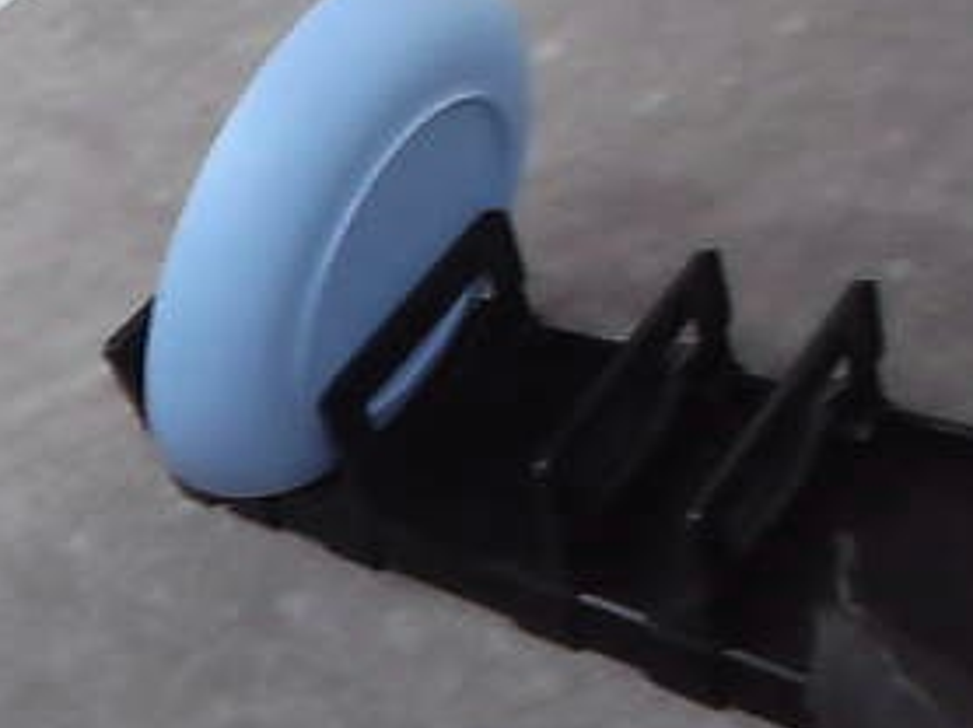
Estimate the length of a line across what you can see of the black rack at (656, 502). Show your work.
True span ≈ 13.0 cm
Edges: (653, 676), (727, 284)
Apparent span = √((727 − 653)² + (676 − 284)²) = 399 px
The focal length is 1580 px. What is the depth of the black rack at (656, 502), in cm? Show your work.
Depth = focal length × true span ÷ apparent span = 1580 × 13.0 ÷ 399 = 51.5 cm
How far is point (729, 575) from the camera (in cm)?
45.3
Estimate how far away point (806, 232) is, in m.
0.61
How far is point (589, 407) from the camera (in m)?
0.47
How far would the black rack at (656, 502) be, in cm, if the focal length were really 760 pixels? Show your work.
Depth = focal length × true span ÷ apparent span = 760 × 13.0 ÷ 399 = 24.8 cm
